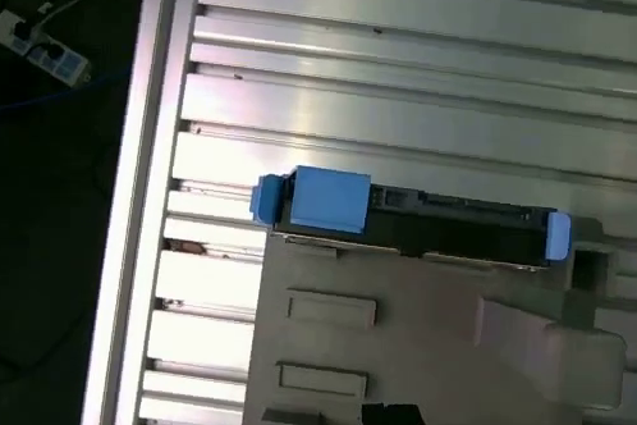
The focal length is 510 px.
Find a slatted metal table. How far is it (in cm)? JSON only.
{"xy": [459, 63], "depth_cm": 34.1}
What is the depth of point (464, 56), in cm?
34.1
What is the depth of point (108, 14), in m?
1.164
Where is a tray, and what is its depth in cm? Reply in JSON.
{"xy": [421, 344], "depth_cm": 32.4}
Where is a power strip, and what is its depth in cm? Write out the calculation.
Location: (37, 46)
Endpoints: (32, 65), (49, 38)
Size in pixels = √((49 − 32)² + (65 − 38)²) = 32 px
Physical size ≈ 7.2 cm
Depth = focal length × physical size ÷ size in pixels = 510 × 7.2 ÷ 32 = 114.8 cm
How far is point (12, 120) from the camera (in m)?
1.150
